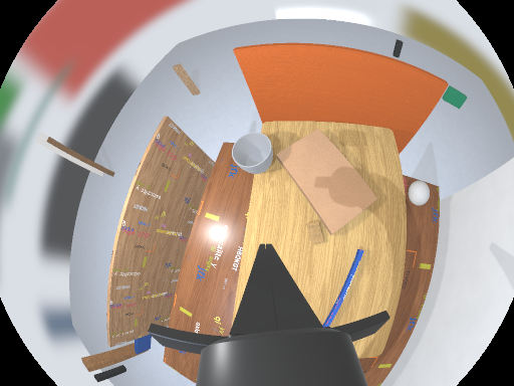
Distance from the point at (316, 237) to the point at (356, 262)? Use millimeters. Around 119 millimetres.
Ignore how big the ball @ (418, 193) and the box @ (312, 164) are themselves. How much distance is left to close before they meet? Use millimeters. Around 106 millimetres.
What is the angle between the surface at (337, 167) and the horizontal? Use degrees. Around 0°.
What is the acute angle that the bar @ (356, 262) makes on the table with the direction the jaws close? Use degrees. Around 65°.
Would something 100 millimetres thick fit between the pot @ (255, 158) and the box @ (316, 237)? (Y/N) Y.
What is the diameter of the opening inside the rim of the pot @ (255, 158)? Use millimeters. Around 100 millimetres.
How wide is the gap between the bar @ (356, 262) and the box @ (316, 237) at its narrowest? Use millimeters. Around 91 millimetres.
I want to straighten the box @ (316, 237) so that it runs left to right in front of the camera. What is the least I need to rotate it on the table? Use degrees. Around 78°.
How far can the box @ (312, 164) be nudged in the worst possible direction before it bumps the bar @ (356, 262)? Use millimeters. Around 71 millimetres.
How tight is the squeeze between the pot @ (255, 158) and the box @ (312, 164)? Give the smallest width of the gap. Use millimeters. Around 8 millimetres.
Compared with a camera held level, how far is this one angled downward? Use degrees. Around 67°.
